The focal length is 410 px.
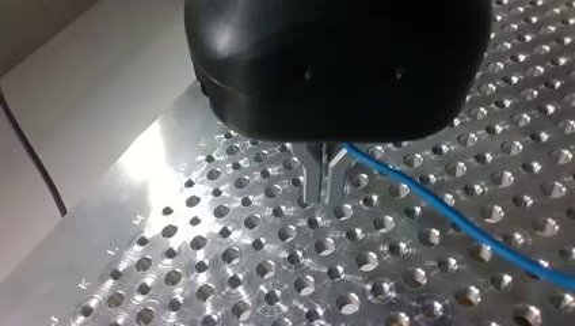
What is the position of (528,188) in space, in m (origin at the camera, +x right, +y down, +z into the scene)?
(0.103, 0.005, 0.180)

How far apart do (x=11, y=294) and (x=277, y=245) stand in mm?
142

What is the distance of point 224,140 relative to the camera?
251mm

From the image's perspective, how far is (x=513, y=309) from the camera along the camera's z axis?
15.0 cm

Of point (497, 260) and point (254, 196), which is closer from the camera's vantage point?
point (497, 260)

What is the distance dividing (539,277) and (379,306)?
0.060 metres

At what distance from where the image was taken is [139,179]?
0.246m

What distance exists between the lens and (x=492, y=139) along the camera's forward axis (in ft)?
0.664

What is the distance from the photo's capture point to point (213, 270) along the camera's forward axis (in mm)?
191

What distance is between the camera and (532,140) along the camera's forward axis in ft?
0.643

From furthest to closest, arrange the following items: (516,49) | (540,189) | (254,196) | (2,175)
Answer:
1. (2,175)
2. (516,49)
3. (254,196)
4. (540,189)

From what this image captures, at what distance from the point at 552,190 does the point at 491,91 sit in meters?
0.071

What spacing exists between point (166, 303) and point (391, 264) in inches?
3.99

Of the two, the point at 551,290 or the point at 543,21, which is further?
the point at 543,21

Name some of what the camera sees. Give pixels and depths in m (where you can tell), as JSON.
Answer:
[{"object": "single blue cable", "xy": [440, 204]}, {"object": "bright glare", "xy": [153, 163], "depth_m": 0.252}]

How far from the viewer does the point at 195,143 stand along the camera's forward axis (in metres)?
0.256

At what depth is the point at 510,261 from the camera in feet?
0.529

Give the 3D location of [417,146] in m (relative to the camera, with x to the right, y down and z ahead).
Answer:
(0.064, -0.015, 0.210)
